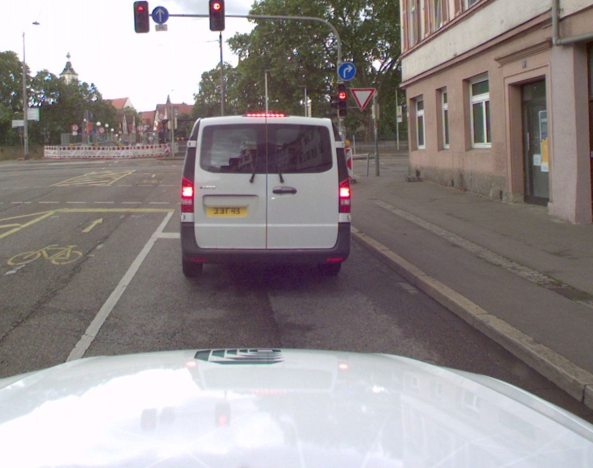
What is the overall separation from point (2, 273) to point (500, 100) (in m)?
10.5

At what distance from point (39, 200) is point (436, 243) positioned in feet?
33.0

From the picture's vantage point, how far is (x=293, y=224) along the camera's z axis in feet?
18.5

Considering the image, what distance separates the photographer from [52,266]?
6.54 metres

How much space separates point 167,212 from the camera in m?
11.5

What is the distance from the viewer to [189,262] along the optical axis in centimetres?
548

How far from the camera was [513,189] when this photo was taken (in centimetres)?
1198

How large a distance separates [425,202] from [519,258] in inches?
220

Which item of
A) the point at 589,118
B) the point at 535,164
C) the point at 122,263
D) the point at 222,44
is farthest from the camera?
the point at 222,44

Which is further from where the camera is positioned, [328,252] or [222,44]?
[222,44]

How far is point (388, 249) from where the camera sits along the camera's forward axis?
296 inches

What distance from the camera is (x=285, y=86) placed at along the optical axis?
4890 cm

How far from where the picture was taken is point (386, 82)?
49.0 meters

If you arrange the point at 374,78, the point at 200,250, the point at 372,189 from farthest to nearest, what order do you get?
the point at 374,78 > the point at 372,189 > the point at 200,250

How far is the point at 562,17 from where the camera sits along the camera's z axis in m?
9.40

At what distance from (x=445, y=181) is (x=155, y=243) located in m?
10.4

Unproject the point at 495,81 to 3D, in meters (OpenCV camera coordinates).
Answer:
(4.41, -3.42, 12.26)

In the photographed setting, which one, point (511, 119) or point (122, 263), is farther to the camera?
point (511, 119)

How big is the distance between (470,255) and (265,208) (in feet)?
10.4

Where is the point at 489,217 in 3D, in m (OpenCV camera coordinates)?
(3.49, -0.37, 10.43)

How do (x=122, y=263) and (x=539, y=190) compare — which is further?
(x=539, y=190)

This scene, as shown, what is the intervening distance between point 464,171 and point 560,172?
15.2 feet

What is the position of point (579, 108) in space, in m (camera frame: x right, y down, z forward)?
(4.73, -2.16, 9.49)
